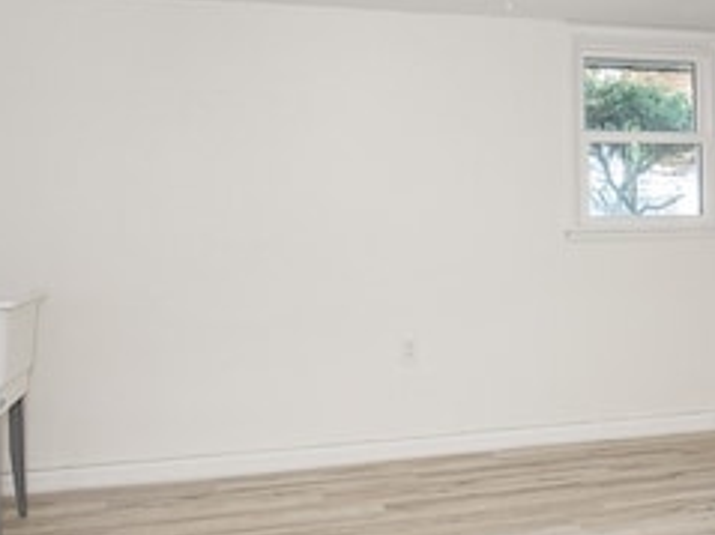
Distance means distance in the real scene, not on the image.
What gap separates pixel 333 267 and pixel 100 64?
1.35 metres

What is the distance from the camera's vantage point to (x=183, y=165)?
406cm

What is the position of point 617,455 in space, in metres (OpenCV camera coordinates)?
(1.27, 0.91, 4.10)

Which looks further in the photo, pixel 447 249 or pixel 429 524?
pixel 447 249

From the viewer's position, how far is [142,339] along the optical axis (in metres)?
4.06

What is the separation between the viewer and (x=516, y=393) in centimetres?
434

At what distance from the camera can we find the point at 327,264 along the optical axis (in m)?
4.18

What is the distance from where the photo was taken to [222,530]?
11.2 feet

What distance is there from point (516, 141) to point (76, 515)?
2563 millimetres

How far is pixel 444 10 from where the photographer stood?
13.6 ft

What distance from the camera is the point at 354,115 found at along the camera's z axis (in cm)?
416

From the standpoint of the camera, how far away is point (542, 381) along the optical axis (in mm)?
4363

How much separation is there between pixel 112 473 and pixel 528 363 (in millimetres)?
1989

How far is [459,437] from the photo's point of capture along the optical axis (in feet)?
14.1

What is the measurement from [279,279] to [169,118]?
87 cm

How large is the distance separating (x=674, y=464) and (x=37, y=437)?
2.84 metres

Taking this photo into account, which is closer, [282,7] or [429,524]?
[429,524]

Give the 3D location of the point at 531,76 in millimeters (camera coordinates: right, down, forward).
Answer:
(893, -970, 4310)

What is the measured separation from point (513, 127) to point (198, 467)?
2.19 meters

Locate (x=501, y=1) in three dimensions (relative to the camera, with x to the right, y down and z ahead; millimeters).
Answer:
(684, -1243, 3984)
